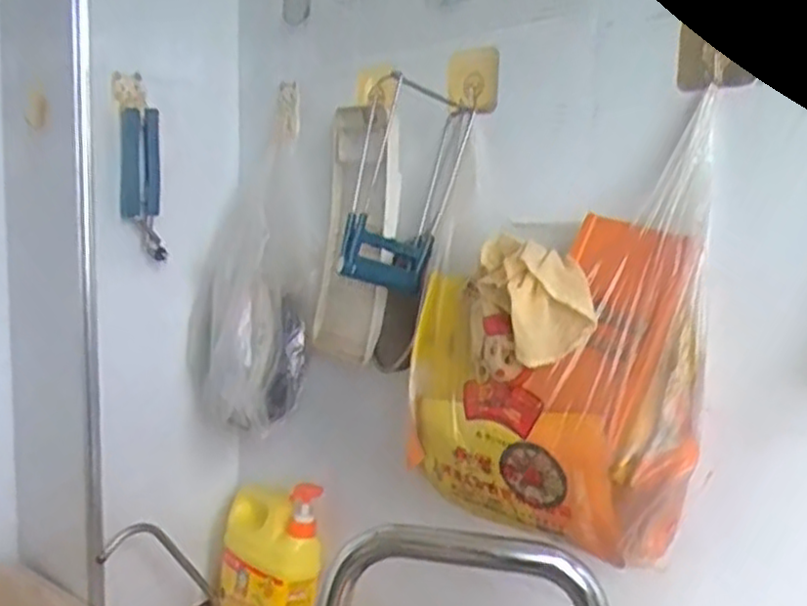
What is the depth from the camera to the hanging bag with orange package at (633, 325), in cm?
56.0
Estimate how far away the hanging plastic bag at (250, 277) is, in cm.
79.0
